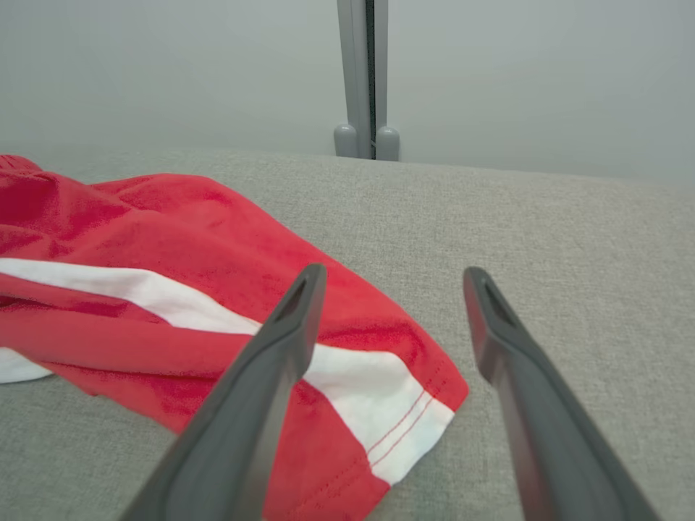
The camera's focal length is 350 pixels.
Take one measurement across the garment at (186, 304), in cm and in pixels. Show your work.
Actual span ≈ 12.4 cm
Edges: (131, 409), (243, 197)
Apparent span = √((243 - 131)² + (409 - 197)²) = 240 px
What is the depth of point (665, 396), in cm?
17.0
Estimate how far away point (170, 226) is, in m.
0.168
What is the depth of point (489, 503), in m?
0.138
